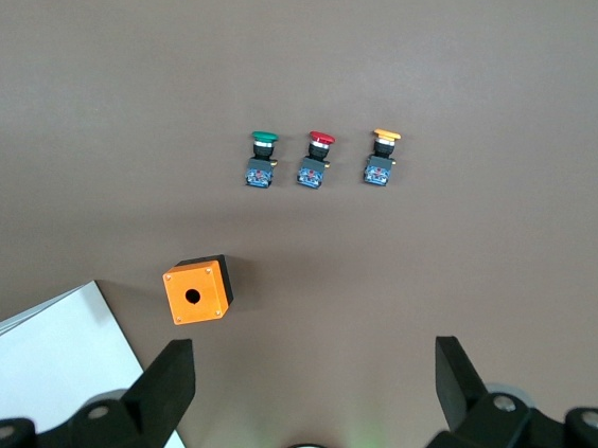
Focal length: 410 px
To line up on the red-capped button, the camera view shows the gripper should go up.
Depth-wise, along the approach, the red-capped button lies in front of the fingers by 430 mm.
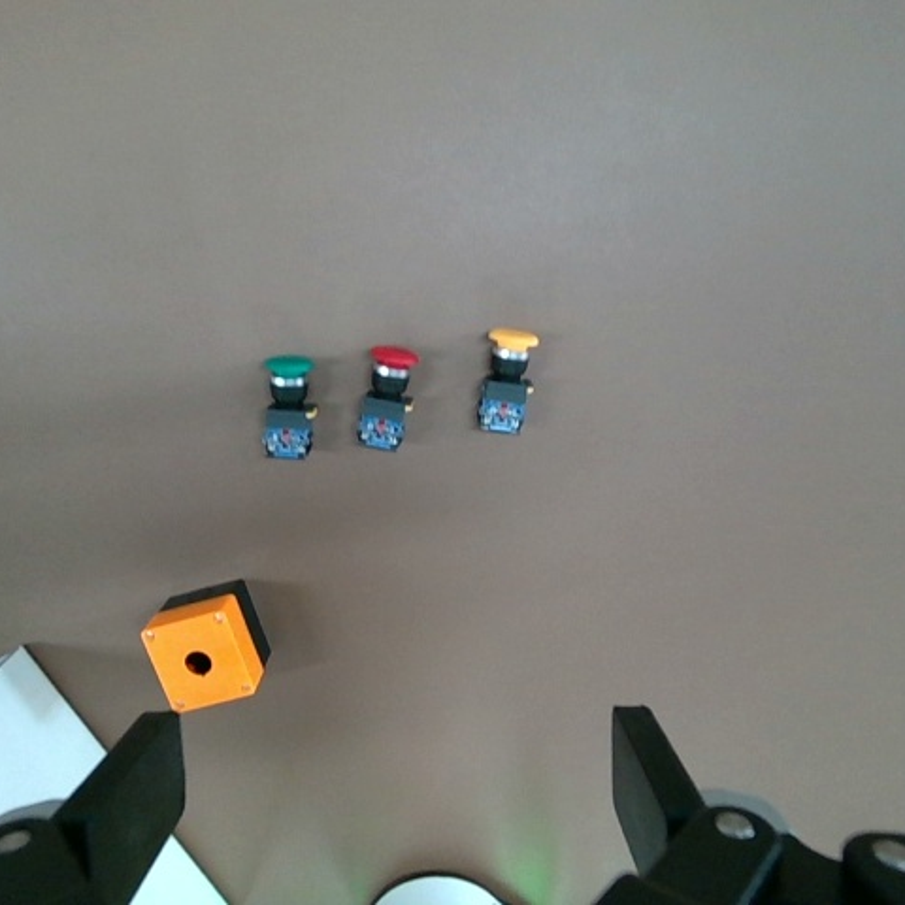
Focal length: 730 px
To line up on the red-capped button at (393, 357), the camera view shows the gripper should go up.
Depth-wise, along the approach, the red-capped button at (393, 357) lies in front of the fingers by 408 mm.
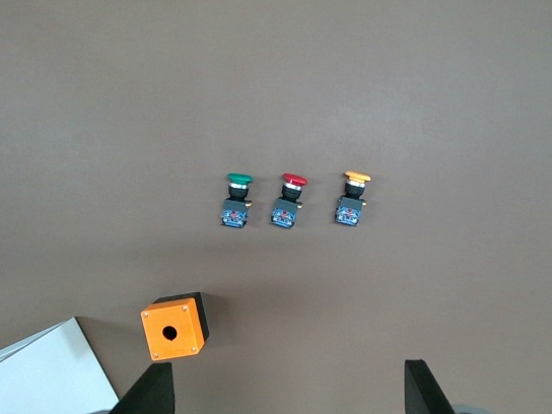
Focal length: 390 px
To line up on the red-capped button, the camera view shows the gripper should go up.
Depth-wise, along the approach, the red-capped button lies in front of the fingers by 423 mm.
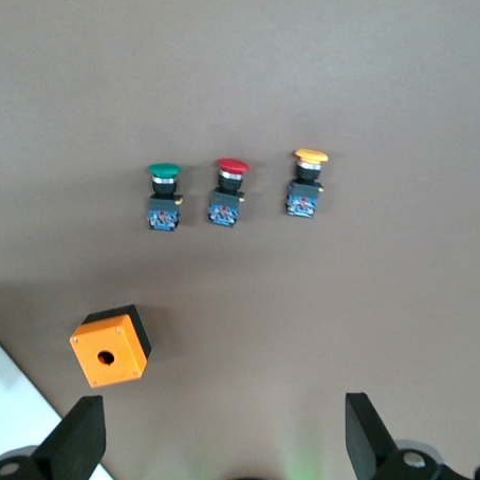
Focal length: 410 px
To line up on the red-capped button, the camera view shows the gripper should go up.
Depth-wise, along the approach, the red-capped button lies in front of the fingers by 330 mm.
